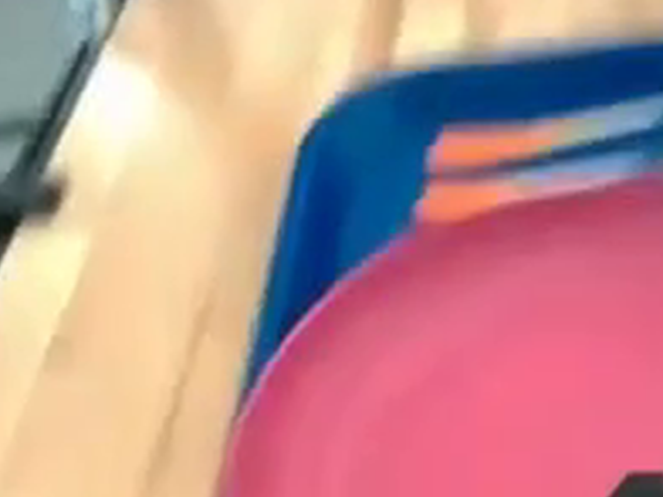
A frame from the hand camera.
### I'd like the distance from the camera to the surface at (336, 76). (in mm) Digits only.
602

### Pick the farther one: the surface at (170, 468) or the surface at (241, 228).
surface at (241, 228)

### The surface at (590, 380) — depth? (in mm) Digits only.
383

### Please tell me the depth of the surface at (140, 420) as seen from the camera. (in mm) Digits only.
452

